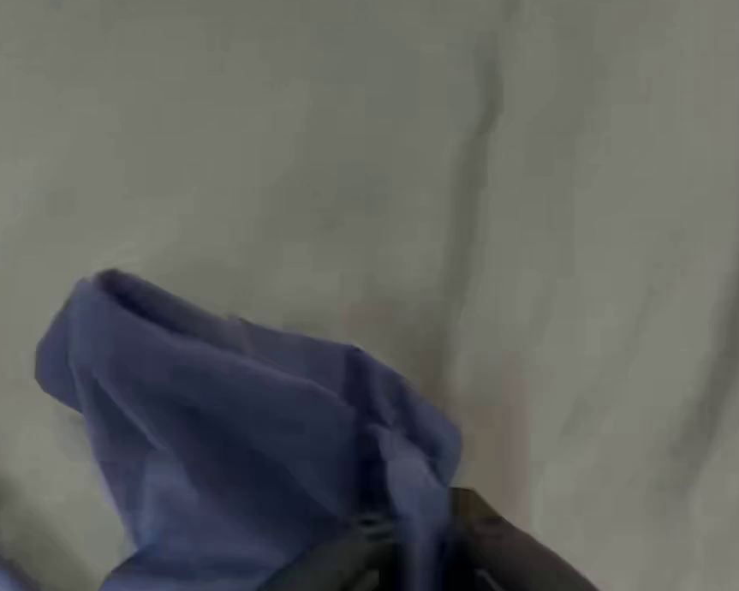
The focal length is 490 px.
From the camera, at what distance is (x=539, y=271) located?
153 mm

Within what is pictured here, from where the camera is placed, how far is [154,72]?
22.2 cm

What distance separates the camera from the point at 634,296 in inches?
5.76

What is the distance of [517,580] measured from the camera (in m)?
0.07

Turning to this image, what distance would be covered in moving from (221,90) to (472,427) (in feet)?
0.60

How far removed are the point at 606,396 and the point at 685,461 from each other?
0.109 feet

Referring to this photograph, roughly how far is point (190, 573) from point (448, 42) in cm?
23.7

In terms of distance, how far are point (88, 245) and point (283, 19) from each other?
6.10 inches

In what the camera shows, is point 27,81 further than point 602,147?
Yes

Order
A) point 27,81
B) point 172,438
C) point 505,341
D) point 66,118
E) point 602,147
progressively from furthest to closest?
point 27,81 > point 66,118 > point 602,147 > point 505,341 > point 172,438

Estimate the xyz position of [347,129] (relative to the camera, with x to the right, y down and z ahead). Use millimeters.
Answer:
(-10, -67, 189)

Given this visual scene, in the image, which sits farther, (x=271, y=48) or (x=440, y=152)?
(x=271, y=48)

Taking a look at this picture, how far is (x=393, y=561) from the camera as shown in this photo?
0.09 metres

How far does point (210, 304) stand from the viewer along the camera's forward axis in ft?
0.52

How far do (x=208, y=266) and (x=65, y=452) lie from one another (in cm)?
8.1

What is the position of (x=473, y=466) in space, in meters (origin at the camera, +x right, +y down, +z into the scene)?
(0.028, 0.048, 0.128)

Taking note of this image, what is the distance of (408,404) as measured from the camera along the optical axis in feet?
0.44

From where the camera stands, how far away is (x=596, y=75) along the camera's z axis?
19.8cm

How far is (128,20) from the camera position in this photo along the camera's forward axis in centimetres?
25.6

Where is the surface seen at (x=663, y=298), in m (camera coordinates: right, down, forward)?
(0.099, 0.001, 0.145)

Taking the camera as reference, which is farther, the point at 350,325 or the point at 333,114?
the point at 333,114

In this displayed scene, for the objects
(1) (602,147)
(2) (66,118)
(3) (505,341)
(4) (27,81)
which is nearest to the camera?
(3) (505,341)

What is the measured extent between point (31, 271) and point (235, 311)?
0.328 feet
